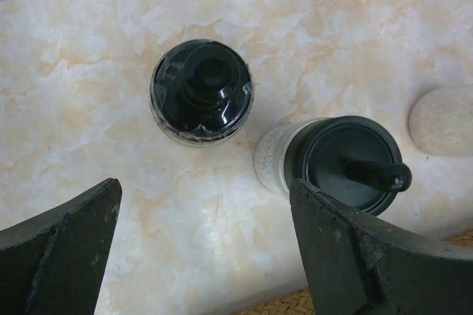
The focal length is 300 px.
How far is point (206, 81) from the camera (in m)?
0.137
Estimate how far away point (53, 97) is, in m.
0.268
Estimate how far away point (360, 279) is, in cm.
8.3
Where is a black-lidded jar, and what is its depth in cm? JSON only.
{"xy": [202, 82], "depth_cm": 13.7}
